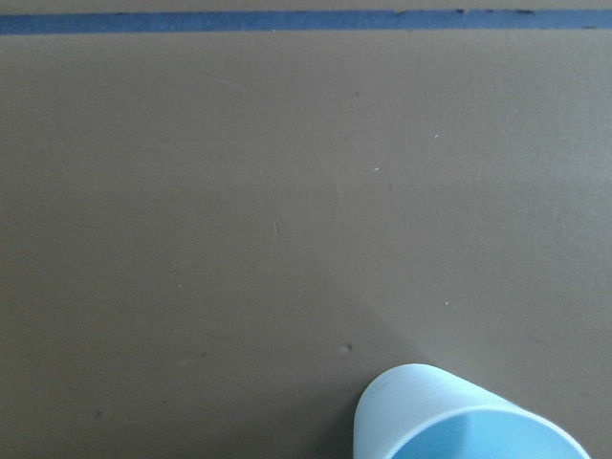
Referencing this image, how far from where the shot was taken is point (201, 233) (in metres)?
0.212

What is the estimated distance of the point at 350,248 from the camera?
21.4 centimetres

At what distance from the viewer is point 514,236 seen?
0.707 feet

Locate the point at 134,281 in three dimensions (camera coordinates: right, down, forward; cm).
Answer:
(-8.2, 2.3, 21.1)

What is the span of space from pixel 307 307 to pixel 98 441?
0.117 meters

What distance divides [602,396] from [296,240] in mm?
166

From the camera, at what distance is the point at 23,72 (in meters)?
0.212

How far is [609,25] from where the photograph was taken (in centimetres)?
21.9

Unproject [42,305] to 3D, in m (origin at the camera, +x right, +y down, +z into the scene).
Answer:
(-0.125, 0.035, 0.210)

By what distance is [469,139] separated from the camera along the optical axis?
21.6 centimetres

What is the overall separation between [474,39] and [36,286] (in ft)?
0.794

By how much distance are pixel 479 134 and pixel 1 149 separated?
0.754ft

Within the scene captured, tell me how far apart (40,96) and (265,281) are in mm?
140

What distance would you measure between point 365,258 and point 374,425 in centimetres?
7.4

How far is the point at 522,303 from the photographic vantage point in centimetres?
21.5

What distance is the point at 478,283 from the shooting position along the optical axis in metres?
0.215

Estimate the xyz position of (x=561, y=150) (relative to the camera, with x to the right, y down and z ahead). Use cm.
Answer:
(12.5, -4.0, 21.7)

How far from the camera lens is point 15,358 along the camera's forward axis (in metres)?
0.209
